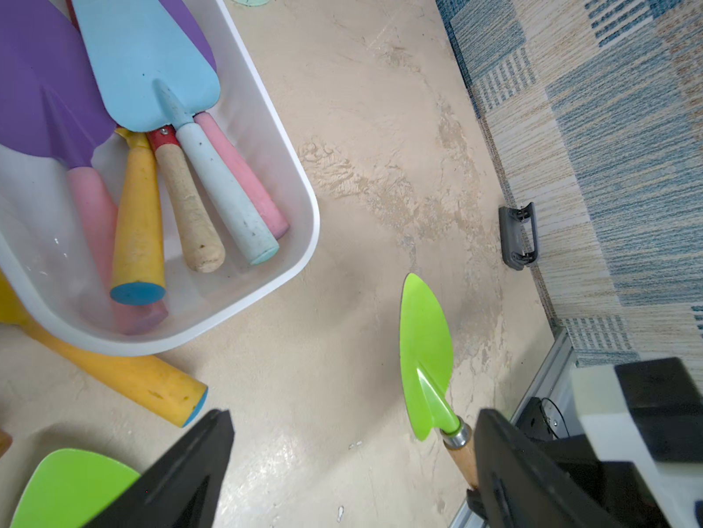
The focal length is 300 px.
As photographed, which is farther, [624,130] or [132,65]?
[624,130]

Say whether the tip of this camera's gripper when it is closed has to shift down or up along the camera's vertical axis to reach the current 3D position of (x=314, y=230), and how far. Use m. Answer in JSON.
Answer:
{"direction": "up", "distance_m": 0.072}

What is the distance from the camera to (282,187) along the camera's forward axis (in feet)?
0.778

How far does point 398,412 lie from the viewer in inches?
12.41

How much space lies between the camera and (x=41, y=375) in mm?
171

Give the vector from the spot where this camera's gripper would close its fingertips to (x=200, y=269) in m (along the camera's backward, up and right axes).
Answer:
(-0.080, 0.045, -0.091)

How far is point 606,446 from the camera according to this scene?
148 mm

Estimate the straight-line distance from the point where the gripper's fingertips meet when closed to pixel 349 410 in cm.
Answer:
20.2

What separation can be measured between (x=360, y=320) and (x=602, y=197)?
19.93 inches

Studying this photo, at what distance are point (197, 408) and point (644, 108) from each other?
2.228ft

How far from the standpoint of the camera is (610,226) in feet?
1.689

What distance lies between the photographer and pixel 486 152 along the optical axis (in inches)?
21.78

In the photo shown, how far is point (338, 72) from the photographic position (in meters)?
0.365

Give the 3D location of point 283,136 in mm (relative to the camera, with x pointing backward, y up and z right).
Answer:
(-225, 92, -52)

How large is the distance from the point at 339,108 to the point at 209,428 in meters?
0.347

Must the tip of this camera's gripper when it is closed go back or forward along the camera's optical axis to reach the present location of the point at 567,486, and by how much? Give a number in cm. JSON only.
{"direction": "back", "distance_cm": 3.4}

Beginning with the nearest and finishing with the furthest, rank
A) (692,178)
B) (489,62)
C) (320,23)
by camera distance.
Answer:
(320,23), (692,178), (489,62)

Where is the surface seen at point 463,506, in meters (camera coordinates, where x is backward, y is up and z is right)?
(-0.344, -0.261, 0.129)

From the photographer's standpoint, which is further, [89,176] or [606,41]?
[606,41]

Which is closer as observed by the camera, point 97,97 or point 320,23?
point 97,97

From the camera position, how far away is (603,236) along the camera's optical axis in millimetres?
526

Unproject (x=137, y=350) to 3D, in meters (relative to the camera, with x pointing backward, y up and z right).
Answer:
(-0.149, -0.040, -0.106)

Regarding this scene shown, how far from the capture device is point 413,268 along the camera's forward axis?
37.3 centimetres

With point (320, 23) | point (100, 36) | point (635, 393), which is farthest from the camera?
point (320, 23)

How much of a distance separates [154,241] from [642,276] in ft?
2.299

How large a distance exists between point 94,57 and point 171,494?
0.744ft

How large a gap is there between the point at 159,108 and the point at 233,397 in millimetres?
199
